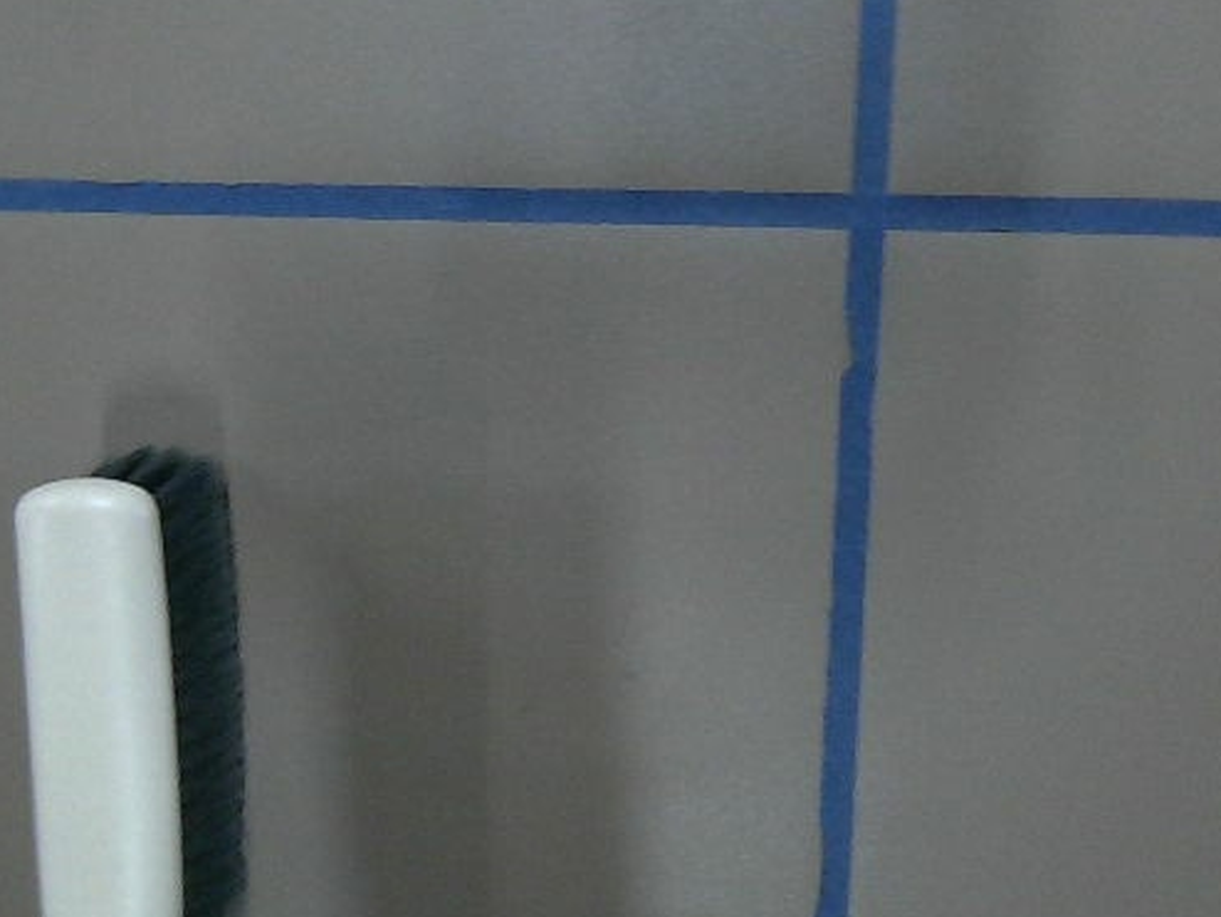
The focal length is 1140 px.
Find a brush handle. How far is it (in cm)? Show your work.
Pixel: (90, 564)
Endpoints: (34, 770), (177, 761)
Apparent span = sqrt((177 - 34)^2 + (770 - 761)^2) = 143 px
Physical span ≈ 3.4 cm
Depth = focal length * physical span / apparent span = 1140 * 3.4 / 143 = 27.1 cm
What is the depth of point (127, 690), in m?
0.278
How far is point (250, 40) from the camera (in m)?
0.338
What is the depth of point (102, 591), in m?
0.277
